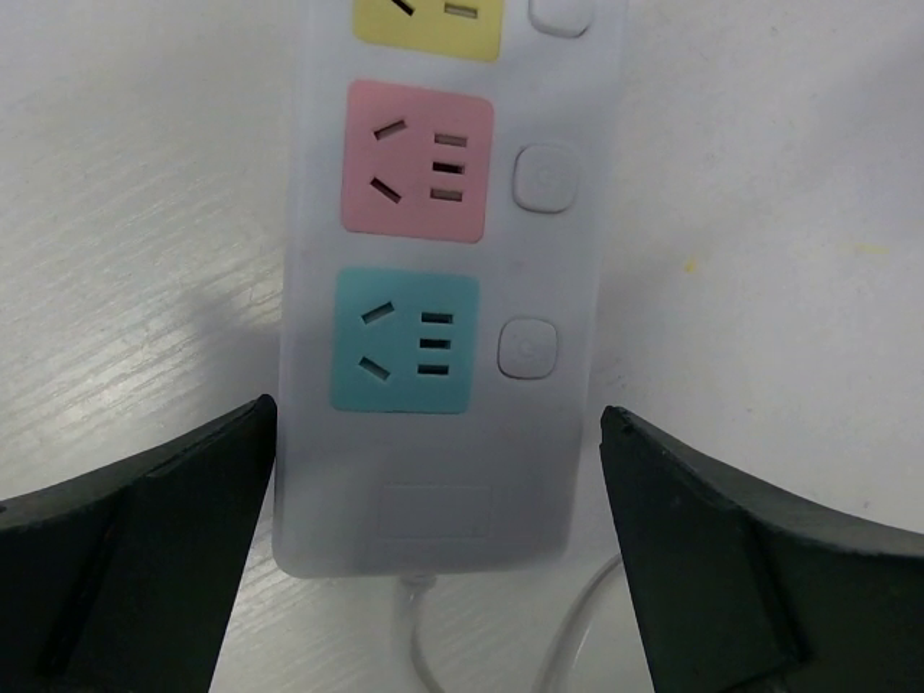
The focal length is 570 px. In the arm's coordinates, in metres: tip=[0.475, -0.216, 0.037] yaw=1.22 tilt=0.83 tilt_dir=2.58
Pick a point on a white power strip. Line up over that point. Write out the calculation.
White power strip: pixel (451, 195)
Where the gripper would land: (437, 417)
Gap right in the picture ~ -0.001 m
Gap up in the picture ~ 0.054 m
Picture right, in the arm's axes = (cos(yaw), sin(yaw)) = (cos(1.22), sin(1.22)) = (0.344, 0.939)
Picture up, in the arm's axes = (-sin(yaw), cos(yaw)) = (-0.939, 0.344)
Move = gap right * picture right + gap up * picture up = -0.001 * (0.344, 0.939) + 0.054 * (-0.939, 0.344) = (-0.051, 0.018) m
New position = tip + move = (0.475, -0.216) + (-0.051, 0.018) = (0.424, -0.198) m
Length of the move = sqrt((-0.051)**2 + 0.018**2) = 0.054 m
Lined up before moving (within 0.02 m)? 0.054 >= 0.02, so no
